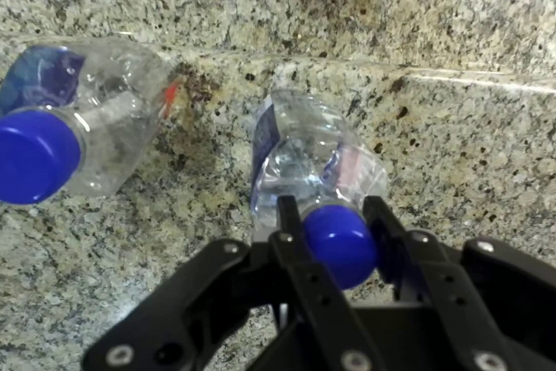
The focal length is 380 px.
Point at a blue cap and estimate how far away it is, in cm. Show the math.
Pixel: (23, 155)
Opposite edges: (0, 118), (47, 197)
Size in the image = √((47 − 0)² + (197 − 118)²) = 92 px
True size ≈ 2.9 cm
Distance from the camera = focal length × true size / size in the image = 380 × 2.9 / 92 = 12.0 cm
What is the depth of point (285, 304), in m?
0.104
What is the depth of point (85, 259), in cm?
34.4
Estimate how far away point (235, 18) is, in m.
0.384
